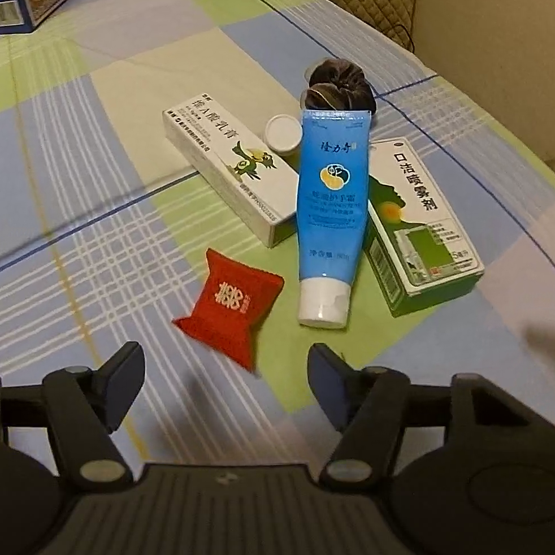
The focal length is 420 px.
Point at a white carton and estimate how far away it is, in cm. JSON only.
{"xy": [227, 167], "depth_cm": 25.8}
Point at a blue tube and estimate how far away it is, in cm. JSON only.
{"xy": [331, 206], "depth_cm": 23.4}
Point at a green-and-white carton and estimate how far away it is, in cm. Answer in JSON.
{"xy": [421, 224], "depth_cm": 22.5}
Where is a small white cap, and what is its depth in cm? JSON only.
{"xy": [282, 132], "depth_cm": 25.6}
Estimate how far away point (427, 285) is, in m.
0.204
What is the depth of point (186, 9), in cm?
41.9
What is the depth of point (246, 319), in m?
0.209
